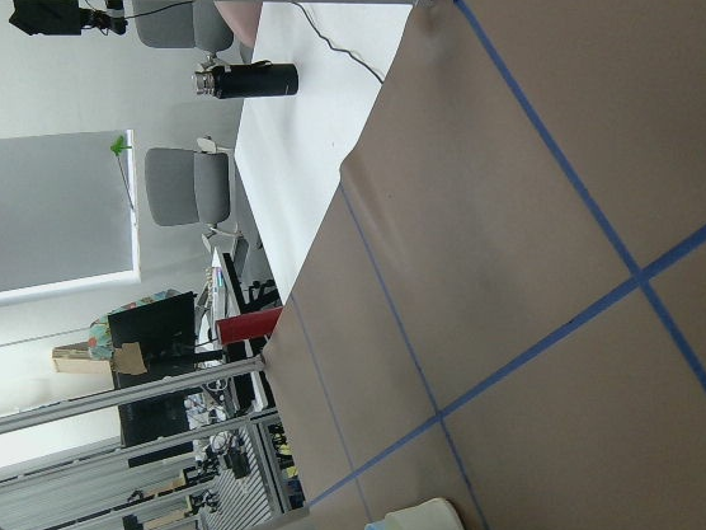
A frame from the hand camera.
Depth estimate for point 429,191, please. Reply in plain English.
Maybe 723 mm.
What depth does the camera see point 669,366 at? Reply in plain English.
Roughly 465 mm from the viewpoint.
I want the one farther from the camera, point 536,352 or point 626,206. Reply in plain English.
Point 536,352 is the farther one.
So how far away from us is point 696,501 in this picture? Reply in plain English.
Depth: 465 mm.
